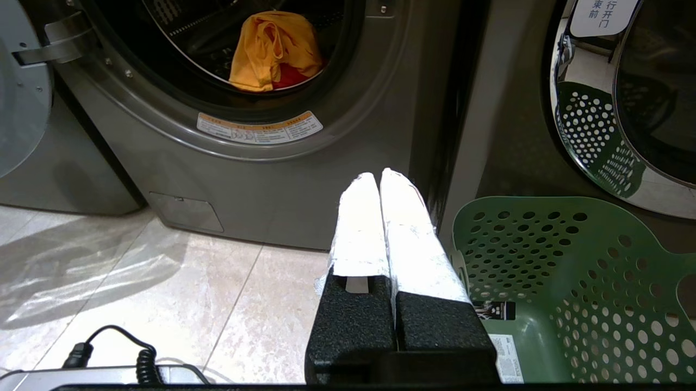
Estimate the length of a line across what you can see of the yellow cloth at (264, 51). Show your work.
True size ≈ 16.5 cm
Edge pixels: (232, 59), (315, 39)
Size in pixels = √((315 − 232)² + (59 − 39)²) = 85 px
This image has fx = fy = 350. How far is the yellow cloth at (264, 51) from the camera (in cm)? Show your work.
Depth = focal length × true size ÷ size in pixels = 350 × 16.5 ÷ 85 = 67.9 cm
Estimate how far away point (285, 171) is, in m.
0.667
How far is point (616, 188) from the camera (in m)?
0.483
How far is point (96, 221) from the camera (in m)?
0.954
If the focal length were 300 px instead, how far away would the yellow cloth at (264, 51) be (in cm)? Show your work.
Depth = focal length × true size ÷ size in pixels = 300 × 16.5 ÷ 85 = 58.2 cm
